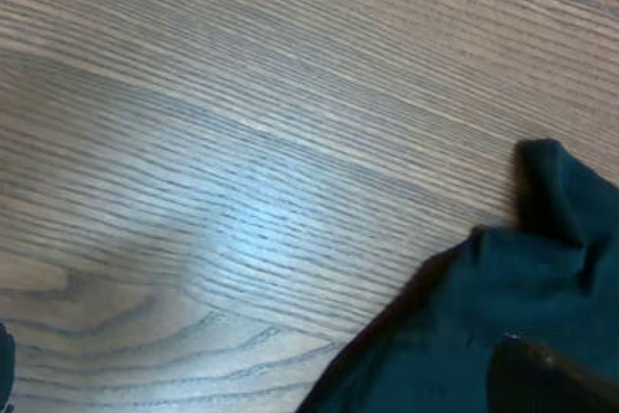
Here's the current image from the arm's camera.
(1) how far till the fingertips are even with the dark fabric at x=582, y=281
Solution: Roughly 15.8cm ahead of the tips.
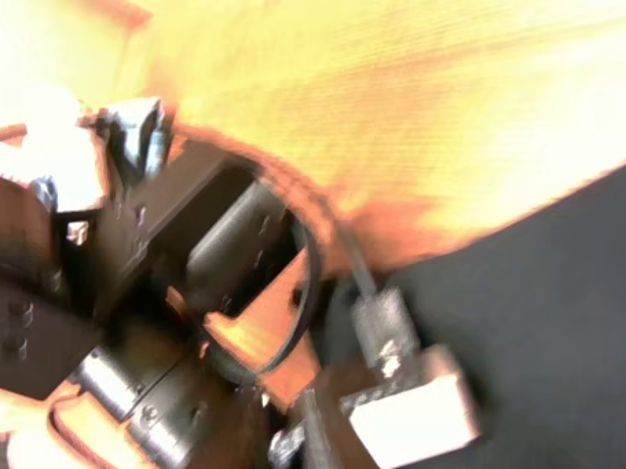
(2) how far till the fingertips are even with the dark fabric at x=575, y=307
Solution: Roughly 8.1cm ahead of the tips.
